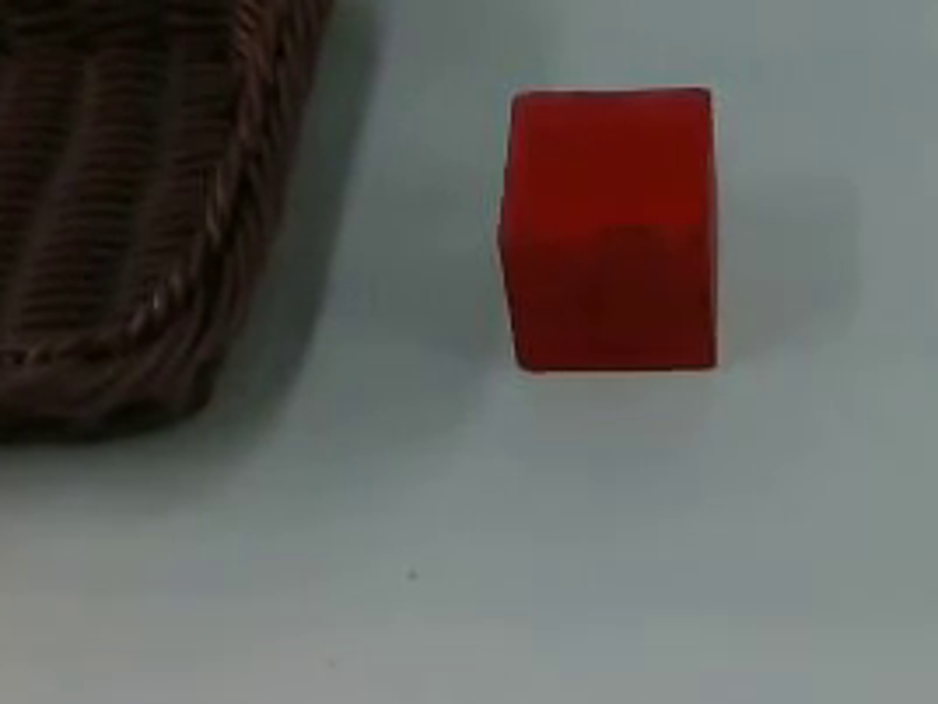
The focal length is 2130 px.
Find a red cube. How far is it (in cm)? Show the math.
Pixel: (610, 173)
Edges: (608, 92), (608, 369)
Apparent size = 369 − 92 = 277 px
Actual size ≈ 6.6 cm
Distance = focal length × actual size / apparent size = 2130 × 6.6 / 277 = 50.8 cm
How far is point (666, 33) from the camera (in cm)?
60.1
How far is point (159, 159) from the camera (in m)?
0.554
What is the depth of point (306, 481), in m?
0.501
